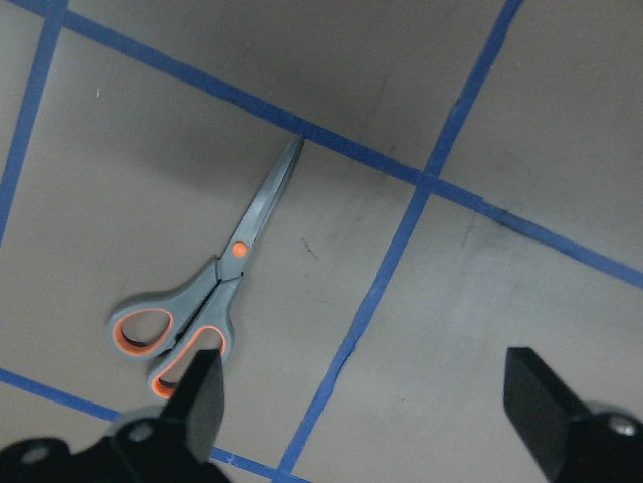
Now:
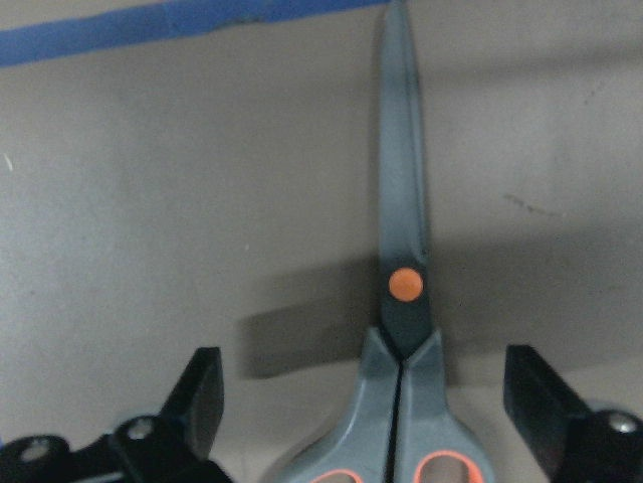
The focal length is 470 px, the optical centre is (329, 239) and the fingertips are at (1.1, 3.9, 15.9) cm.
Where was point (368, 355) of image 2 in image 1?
[206, 270]
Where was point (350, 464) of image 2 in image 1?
[171, 310]
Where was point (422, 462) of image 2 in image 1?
[203, 327]
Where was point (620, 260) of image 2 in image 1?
[333, 291]
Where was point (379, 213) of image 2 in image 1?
[246, 214]
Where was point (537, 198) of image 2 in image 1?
[314, 247]
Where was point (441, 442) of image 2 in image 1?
[216, 323]
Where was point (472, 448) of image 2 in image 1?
[228, 333]
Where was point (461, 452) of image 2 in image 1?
[222, 332]
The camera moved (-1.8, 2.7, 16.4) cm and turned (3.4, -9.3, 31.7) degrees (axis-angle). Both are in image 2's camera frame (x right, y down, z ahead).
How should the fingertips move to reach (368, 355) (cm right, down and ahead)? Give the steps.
Match in image 1: (206, 270)
Lens distortion: small
With the camera's turn undone = (206, 270) rotated by (-3.4, 9.3, -31.7) degrees = (322, 335)
Parallax in x = 322 - 368 = -46 px
Pixels from centre = 322 - 329 = -7 px
Depth = (focal length × move right - pixels from centre × move ahead) / parallax = (470 × (-1.8) - (-7) × 16.4) / (-46) = (-846 - (-114.8)) / (-46) = -731.2 / (-46) = 15.9 cm
Right of the camera = (x - centre x) × depth / focal length = (368 - 329) × 15.9 / 470 = 1.3 cm
Down from the camera = (y - centre y) × depth / focal length = (355 - 239) × 15.9 / 470 = 3.9 cm
From the fingertips = (right, down, depth) - fingertips = (1.3, 3.9, 15.9) - (1.1, 3.9, 15.9) = (0.2, 0.0, 0.0) cm
Is that point where the fingertips would close? yes
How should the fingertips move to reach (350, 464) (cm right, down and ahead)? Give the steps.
Match in image 1: (171, 310)
Lens distortion: small
With the camera's turn undone = (171, 310) rotated by (-3.4, 9.3, -31.7) degrees = (313, 386)
Parallax in y = 386 - 464 = -78 px
Pixels from centre = 386 - 239 = 147 px
Depth = (focal length × move down - pixels from centre × move ahead) / parallax = (470 × 2.7 - 147 × 16.4) / (-78) = (1269 - 2410.8) / (-78) = -1141.8 / (-78) = 14.6 cm
Right of the camera = (x - centre x) × depth / focal length = (350 - 329) × 14.6 / 470 = 0.7 cm
Down from the camera = (y - centre y) × depth / focal length = (464 - 239) × 14.6 / 470 = 7.0 cm
From the fingertips = (right, down, depth) - fingertips = (0.7, 7.0, 14.6) - (1.1, 3.9, 15.9) = (-0.4, 3.1, -1.3) cm
Is that point where the fingertips would close? no
